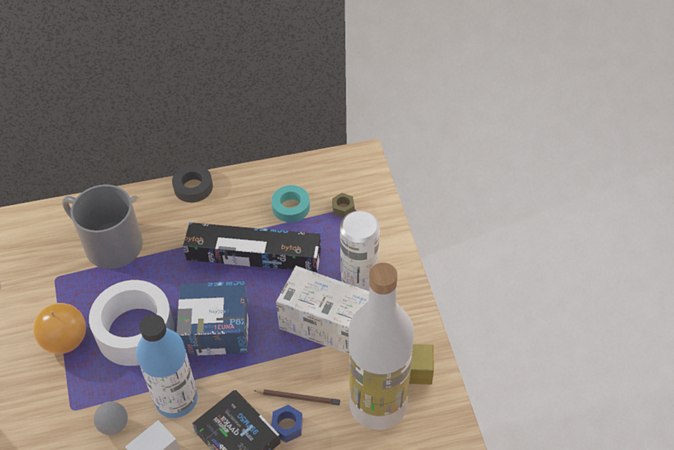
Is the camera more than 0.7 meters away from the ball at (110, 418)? Yes
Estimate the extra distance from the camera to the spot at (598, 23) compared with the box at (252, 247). About 1.60 meters
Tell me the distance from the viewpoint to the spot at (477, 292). About 2.36 meters
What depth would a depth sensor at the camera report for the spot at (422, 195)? About 2.55 meters
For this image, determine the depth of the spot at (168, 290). About 1.36 meters
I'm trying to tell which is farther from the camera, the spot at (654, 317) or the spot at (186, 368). The spot at (654, 317)
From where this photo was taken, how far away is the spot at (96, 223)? About 1.42 meters
